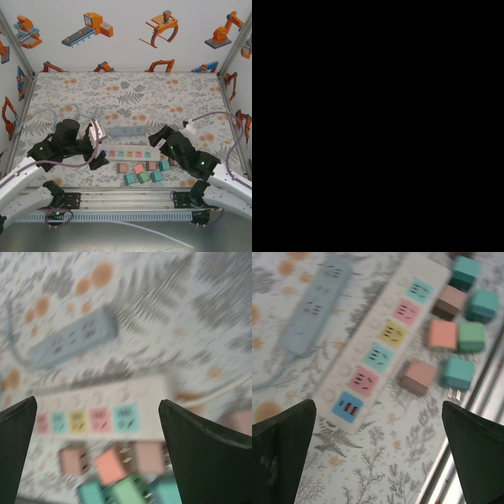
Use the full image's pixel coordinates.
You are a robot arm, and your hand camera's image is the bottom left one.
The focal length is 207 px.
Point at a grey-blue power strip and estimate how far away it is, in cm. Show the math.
Pixel: (72, 339)
Edges: (66, 326), (79, 352)
Size in pixels = √((79 - 66)² + (352 - 326)²) = 29 px
True size ≈ 4.9 cm
Depth = focal length · true size / size in pixels = 207 · 4.9 / 29 = 35.0 cm
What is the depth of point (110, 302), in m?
0.32
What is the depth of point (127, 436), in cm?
26.8
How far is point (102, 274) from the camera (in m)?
0.33
